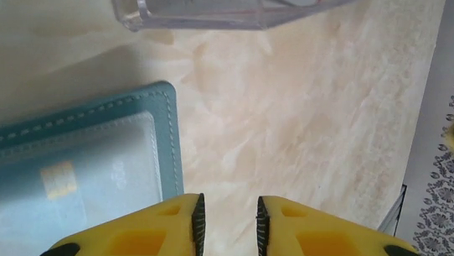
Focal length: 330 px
Forward gap along the tool axis between gripper tips and the gold chip located at 59,181? -> Around 0.3 in.
Horizontal and vertical move so the jaws point at the gold chip located at 59,181? -> 2.1 in to the left; 0.1 in up.
